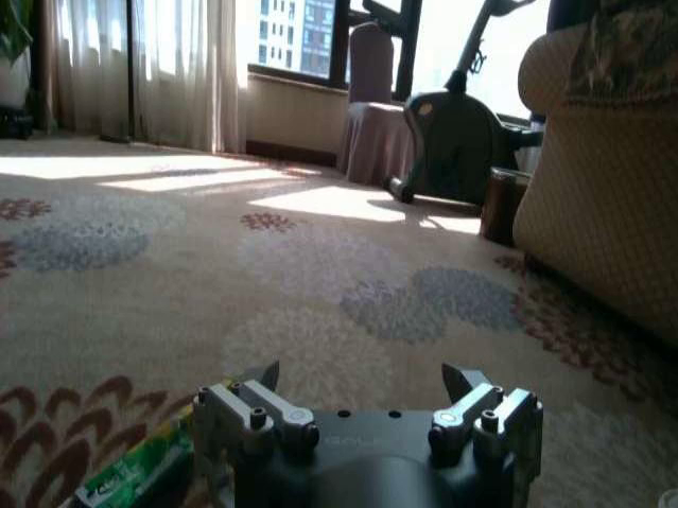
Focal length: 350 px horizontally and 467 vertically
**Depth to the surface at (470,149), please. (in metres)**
approximately 2.26 metres

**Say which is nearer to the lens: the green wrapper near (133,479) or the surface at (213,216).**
the green wrapper near (133,479)

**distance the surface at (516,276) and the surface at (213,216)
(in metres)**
approximately 1.14 metres

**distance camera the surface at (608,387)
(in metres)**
approximately 0.74 metres

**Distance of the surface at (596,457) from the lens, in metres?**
approximately 0.57 metres

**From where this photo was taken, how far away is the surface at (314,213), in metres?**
approximately 1.58 metres

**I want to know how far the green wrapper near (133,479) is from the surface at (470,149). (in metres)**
approximately 2.28 metres

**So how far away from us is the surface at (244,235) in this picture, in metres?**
approximately 1.19 metres

